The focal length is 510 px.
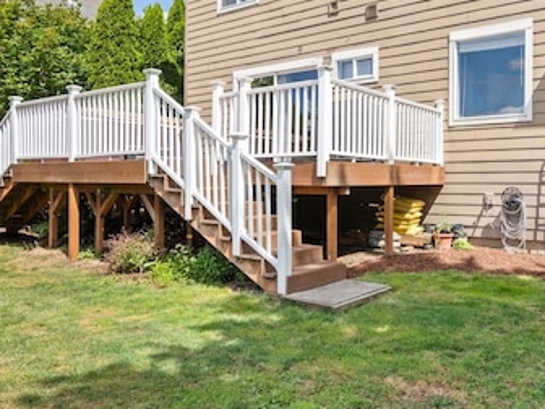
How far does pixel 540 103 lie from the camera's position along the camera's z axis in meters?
6.68

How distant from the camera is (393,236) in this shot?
7520 millimetres

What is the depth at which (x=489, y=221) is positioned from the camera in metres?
7.33

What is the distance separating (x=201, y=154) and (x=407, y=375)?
144 inches

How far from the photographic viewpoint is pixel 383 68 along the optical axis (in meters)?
8.55

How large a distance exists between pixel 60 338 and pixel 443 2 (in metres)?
7.03

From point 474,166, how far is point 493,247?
1283 mm

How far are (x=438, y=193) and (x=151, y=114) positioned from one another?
178 inches

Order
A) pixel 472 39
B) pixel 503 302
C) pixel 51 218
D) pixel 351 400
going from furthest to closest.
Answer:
pixel 51 218 → pixel 472 39 → pixel 503 302 → pixel 351 400

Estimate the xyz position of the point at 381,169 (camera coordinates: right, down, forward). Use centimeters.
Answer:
(151, -48, 671)

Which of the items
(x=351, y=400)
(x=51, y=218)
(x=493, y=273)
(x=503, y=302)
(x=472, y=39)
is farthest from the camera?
(x=51, y=218)

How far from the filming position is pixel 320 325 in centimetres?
417

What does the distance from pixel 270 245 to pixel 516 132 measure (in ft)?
13.9

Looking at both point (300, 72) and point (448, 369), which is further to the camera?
point (300, 72)

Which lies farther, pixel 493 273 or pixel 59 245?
pixel 59 245

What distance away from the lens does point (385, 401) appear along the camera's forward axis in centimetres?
280

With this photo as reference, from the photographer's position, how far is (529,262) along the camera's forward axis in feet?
20.2

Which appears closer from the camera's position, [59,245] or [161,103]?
[161,103]

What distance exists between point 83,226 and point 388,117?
5.54 metres

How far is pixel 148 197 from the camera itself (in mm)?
7377

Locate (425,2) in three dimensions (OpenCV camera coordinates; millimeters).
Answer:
(2555, -3367, 7955)

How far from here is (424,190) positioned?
814cm

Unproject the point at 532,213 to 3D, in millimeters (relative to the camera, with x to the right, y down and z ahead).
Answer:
(3757, 137, 6794)
